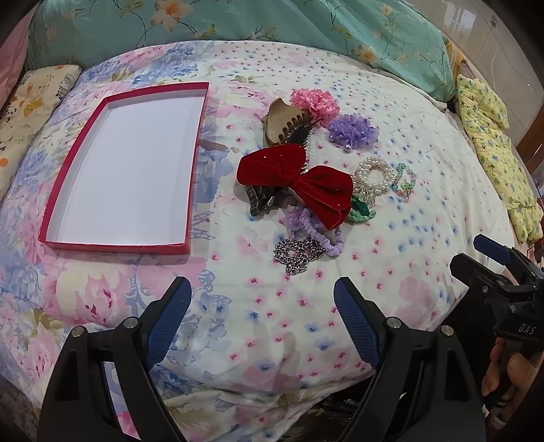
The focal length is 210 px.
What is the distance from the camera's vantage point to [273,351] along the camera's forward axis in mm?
166

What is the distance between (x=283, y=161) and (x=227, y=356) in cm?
21.3

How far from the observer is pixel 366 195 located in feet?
0.803

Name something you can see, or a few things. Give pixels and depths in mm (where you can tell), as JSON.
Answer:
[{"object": "red-rimmed box", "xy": [190, 163]}, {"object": "lilac scrunchie", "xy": [318, 229], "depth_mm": 220}, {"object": "pink flower", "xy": [314, 101], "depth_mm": 297}, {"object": "silver chain", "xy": [297, 253]}, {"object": "red velvet bow", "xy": [295, 181], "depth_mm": 222}, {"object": "purple flower", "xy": [353, 129], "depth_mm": 269}]

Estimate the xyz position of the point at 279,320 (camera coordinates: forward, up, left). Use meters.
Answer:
(0.186, -0.093, -0.017)

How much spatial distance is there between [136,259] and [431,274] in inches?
13.56

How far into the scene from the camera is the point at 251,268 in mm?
205

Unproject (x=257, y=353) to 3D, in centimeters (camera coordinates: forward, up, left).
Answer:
(16.5, -11.9, 0.3)

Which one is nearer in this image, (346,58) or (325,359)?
(325,359)

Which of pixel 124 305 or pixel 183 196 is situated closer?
pixel 124 305

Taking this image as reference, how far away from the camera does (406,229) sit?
0.222 metres

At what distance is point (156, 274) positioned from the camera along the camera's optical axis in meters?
0.186

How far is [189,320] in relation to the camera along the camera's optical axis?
176 mm

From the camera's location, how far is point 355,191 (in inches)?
9.66

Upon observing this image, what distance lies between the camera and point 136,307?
16.8 cm

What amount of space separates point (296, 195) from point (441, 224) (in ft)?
0.763

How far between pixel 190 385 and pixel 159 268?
0.124 meters

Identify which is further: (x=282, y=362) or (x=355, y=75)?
(x=355, y=75)
